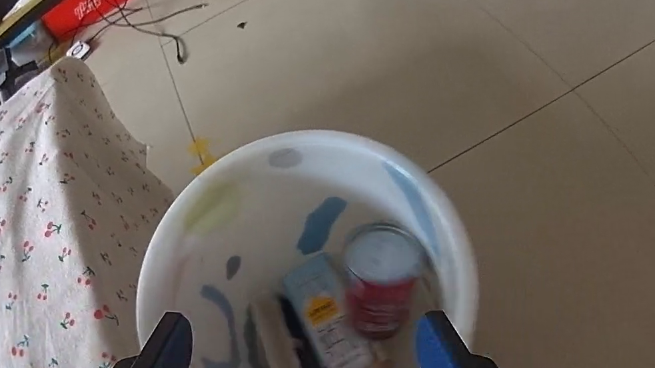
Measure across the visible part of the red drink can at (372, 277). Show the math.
Real size: about 4.5 cm
Opposite edges: (345, 269), (412, 291)
Size in the image = sqrt((412 - 345)^2 + (291 - 269)^2) = 71 px
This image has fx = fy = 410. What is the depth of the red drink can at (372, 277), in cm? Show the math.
Depth = focal length * real size / size in the image = 410 * 4.5 / 71 = 26.0 cm
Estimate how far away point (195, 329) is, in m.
0.254
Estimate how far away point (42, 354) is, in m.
0.213
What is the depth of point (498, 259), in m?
0.482
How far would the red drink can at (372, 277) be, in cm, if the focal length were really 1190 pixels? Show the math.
Depth = focal length * real size / size in the image = 1190 * 4.5 / 71 = 75.4 cm
